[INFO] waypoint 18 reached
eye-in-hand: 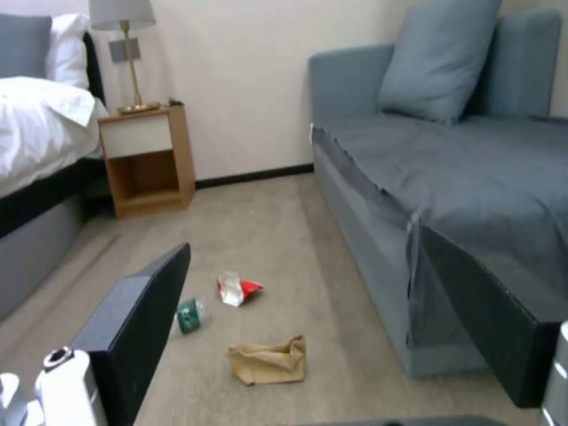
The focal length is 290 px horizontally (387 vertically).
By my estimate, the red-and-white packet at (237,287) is 36 inches from the camera.
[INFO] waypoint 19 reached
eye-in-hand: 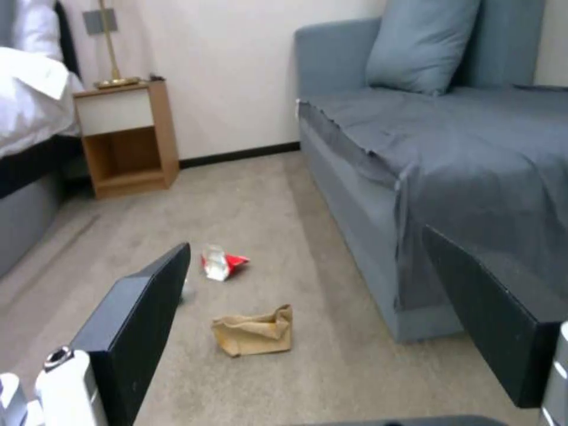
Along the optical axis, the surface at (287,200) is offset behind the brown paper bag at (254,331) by 27 inches.
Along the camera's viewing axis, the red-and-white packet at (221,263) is 35 inches out.
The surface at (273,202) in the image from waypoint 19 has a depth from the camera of 53 inches.
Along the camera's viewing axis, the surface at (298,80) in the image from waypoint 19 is 69 inches out.
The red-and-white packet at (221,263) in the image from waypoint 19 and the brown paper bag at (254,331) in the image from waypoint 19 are 11 inches apart.
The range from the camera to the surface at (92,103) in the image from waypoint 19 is 58 inches.
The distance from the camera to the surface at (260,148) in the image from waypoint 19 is 78 inches.
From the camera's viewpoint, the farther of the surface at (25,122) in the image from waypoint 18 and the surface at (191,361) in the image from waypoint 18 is the surface at (25,122) in the image from waypoint 18.
